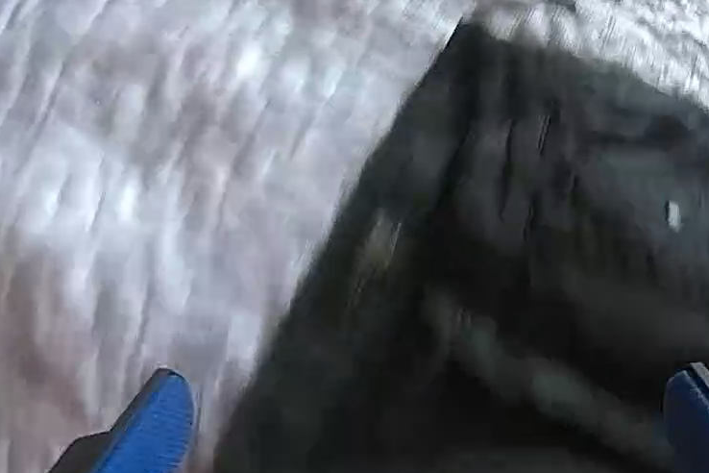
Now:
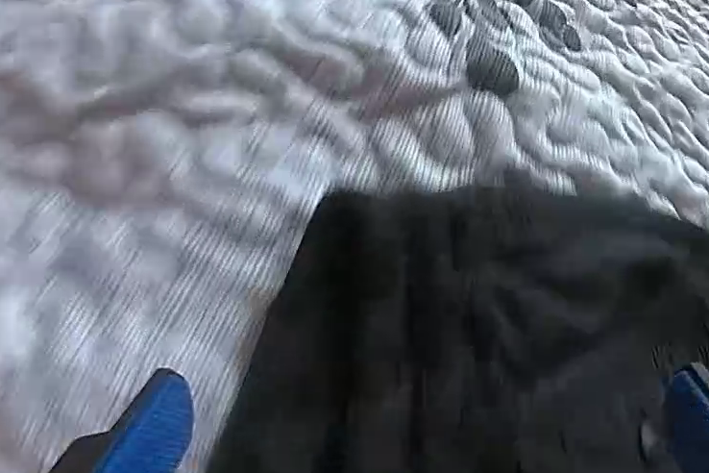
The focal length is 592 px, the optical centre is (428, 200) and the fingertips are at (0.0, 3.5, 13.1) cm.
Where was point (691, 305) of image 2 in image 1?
[704, 156]
